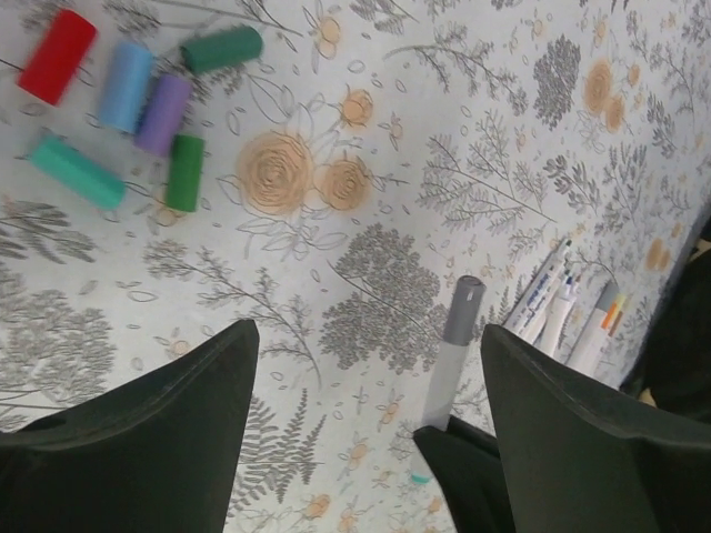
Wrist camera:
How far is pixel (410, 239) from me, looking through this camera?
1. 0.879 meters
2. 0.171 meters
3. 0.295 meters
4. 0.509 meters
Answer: 3. 0.295 meters
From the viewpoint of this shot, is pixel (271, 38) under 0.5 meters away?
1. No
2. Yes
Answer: 2. Yes
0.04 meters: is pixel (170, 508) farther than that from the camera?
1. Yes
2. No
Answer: 1. Yes
